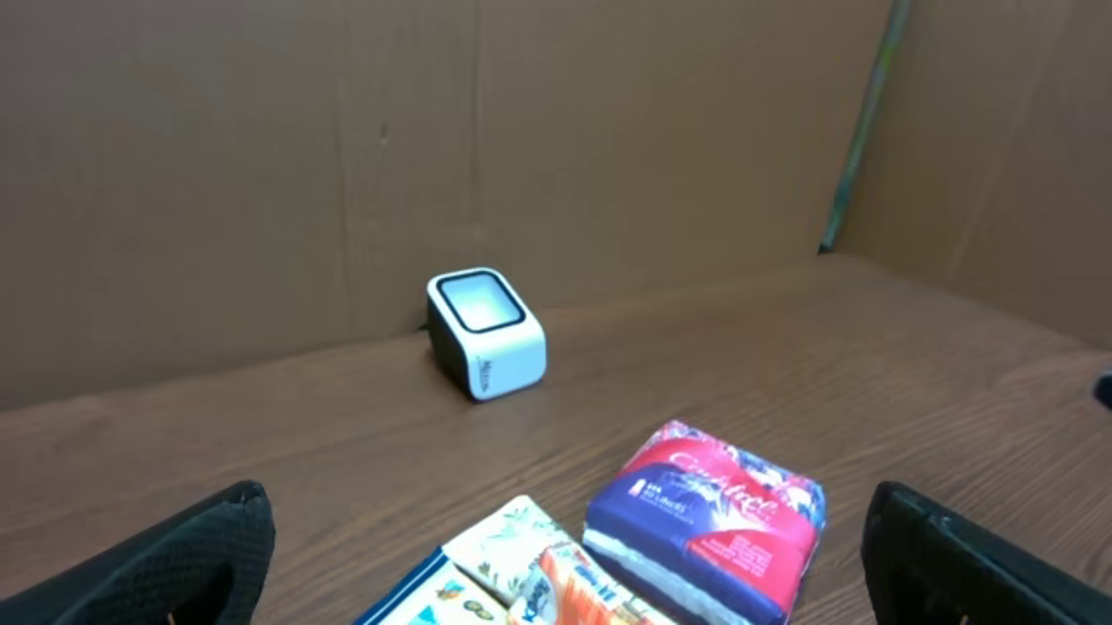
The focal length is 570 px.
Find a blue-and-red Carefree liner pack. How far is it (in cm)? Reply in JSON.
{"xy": [704, 518], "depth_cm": 35.8}
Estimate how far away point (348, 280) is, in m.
0.605
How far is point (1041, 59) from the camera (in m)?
0.757
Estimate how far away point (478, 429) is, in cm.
51.3
